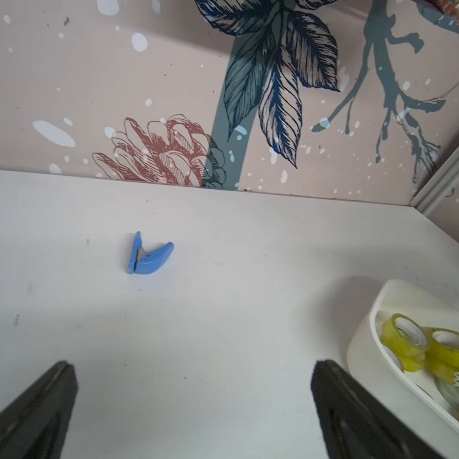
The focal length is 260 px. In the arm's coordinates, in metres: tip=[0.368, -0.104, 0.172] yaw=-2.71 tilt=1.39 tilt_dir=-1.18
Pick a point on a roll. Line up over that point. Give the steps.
Roll: pixel (403, 335)
Going straight down, the gripper lands: below the image
Offset right in the image ≈ 0.284 m
Offset up in the image ≈ 0.124 m
Image right, in the arm's axes = (cos(yaw), sin(yaw)) = (cos(-2.71), sin(-2.71)) = (-0.908, -0.418)
Image up, in the arm's axes = (-sin(yaw), cos(yaw)) = (0.418, -0.908)
Move = offset right * image right + offset up * image up = 0.284 * (-0.908, -0.418) + 0.124 * (0.418, -0.908) = (-0.206, -0.231) m
Target = tip + move = (0.368, -0.104) + (-0.206, -0.231) = (0.162, -0.335) m
Length of the move = sqrt((-0.206)^2 + (-0.231)^2) = 0.310 m
Lined up before moving (within 0.02 m)? 0.310 >= 0.02, so no
